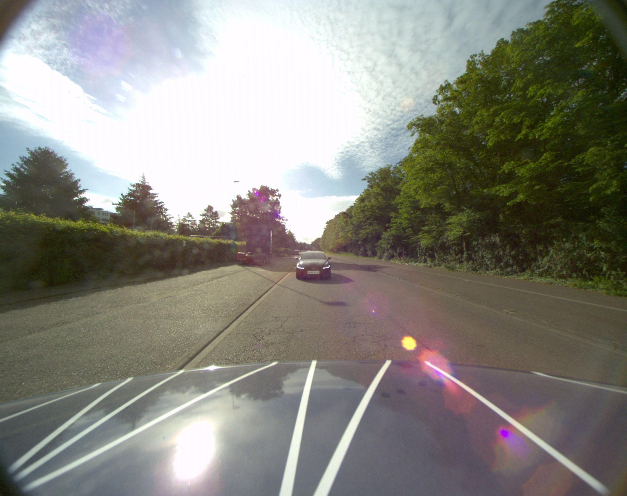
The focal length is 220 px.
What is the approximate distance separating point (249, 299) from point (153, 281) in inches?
224

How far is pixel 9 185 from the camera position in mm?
22909

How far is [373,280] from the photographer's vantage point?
12.0 m

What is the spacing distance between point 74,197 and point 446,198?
39.5m

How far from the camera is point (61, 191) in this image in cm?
2570

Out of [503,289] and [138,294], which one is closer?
[138,294]

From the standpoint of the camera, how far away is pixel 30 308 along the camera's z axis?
17.9 ft

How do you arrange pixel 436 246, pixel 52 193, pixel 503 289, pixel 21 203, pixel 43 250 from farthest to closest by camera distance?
pixel 52 193, pixel 21 203, pixel 436 246, pixel 503 289, pixel 43 250

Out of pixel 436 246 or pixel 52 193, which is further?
pixel 52 193

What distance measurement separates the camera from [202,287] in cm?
916

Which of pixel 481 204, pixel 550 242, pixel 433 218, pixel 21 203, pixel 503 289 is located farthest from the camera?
pixel 21 203

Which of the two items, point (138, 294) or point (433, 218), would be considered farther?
point (433, 218)

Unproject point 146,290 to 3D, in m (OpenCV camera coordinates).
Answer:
(-6.11, 1.47, 8.01)

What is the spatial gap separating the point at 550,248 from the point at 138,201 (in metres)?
42.6

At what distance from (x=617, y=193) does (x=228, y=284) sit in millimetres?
14121

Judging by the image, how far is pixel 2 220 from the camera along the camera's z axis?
6278 mm

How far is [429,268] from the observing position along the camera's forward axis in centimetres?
1736

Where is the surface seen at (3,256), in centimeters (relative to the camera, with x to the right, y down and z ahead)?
(-877, 18, 621)

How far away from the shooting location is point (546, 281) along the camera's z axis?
30.3ft

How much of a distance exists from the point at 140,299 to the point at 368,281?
31.6 ft

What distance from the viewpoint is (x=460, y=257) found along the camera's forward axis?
50.2ft

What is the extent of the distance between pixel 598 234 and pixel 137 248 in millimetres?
19578

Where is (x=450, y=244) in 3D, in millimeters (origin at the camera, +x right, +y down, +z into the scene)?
(10085, -483, 16377)
